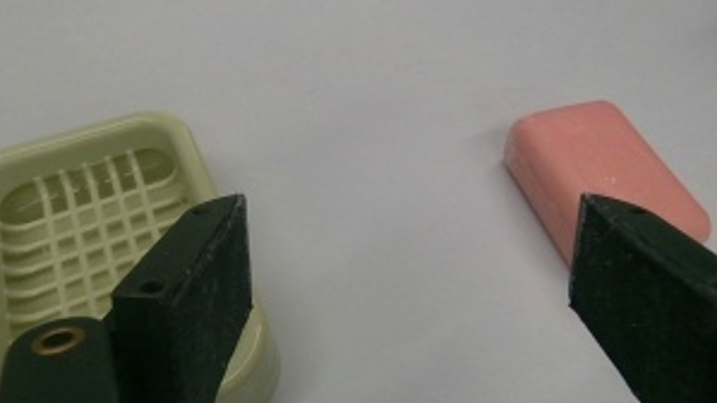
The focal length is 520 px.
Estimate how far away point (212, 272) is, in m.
0.080
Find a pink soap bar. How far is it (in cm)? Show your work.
Pixel: (579, 149)
Endpoints: (544, 221), (654, 153)
Span in the image = sqrt((654 - 544)^2 + (221 - 153)^2) = 129 px
True span: about 5.4 cm
Distance = focal length * true span / span in the image = 520 * 5.4 / 129 = 21.8 cm
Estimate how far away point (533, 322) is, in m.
0.199
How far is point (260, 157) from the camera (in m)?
0.241
